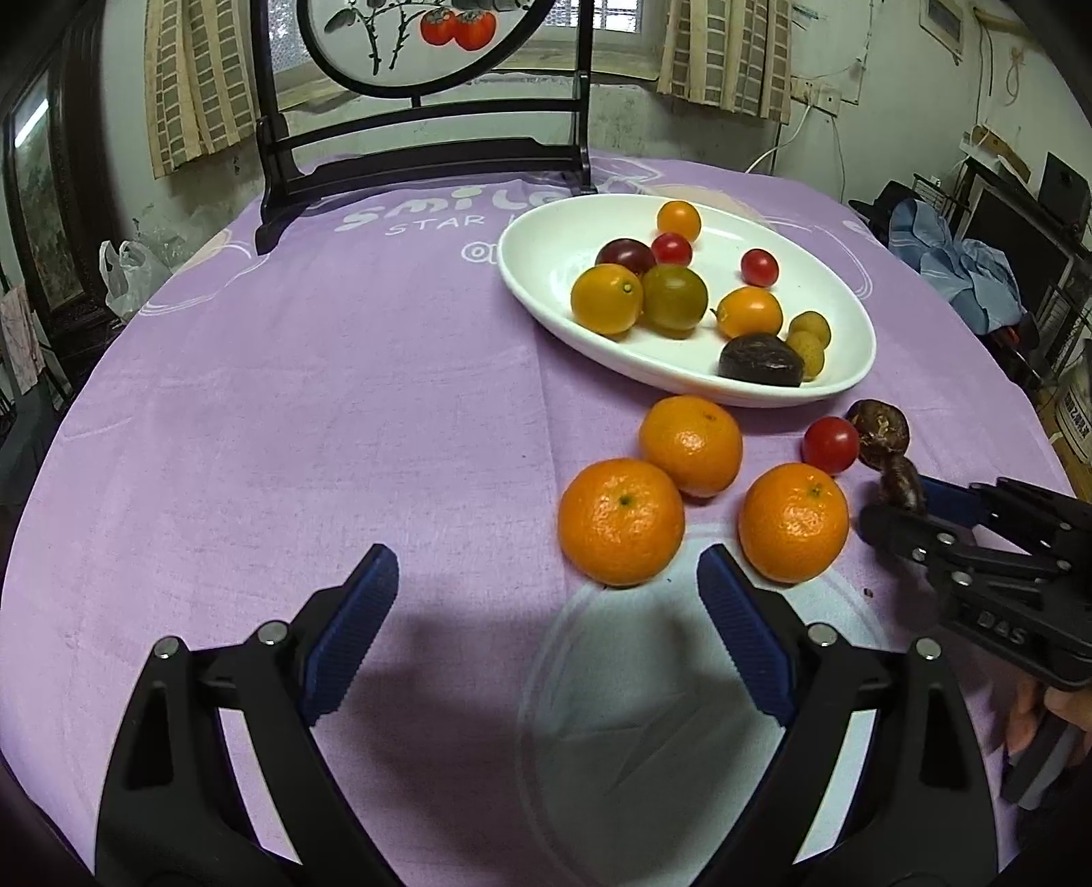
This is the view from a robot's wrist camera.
<question>Does a 0.02 m opening suffice to grasp the orange seen at [620, 512] across its width?
A. No B. Yes</question>
<answer>A.</answer>
<question>Quick one: depth of the white plate seen at [551, 244]?
A. 0.07 m B. 0.55 m C. 0.14 m D. 0.28 m</question>
<answer>D.</answer>
<question>how far between the dark purple fruit seen at [631, 254] and the white plate seen at [551, 244]
A. 0.03 m B. 0.05 m C. 0.08 m</question>
<answer>C.</answer>
<question>Guess how far the dark purple fruit seen at [631, 254] is from the lens.
A. 0.22 m B. 0.11 m</question>
<answer>A.</answer>
